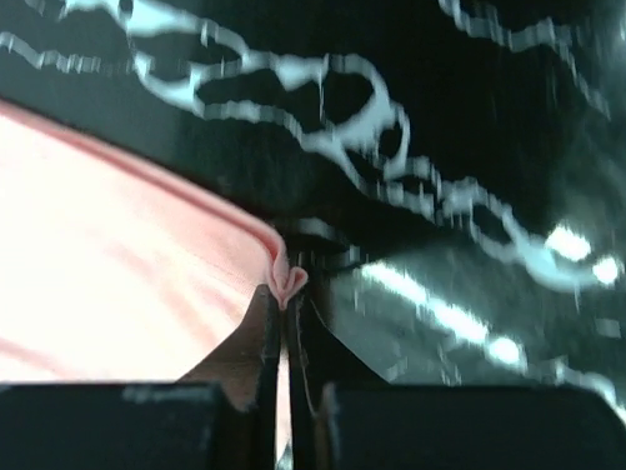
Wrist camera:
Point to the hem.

(173, 184)

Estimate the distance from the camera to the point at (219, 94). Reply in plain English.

Close to 0.127 meters.

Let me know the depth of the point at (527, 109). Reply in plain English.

Maybe 0.101 meters.

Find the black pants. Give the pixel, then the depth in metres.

I can't spot any black pants.

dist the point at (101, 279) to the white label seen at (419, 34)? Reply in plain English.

This image doesn't seem to have a white label in it.

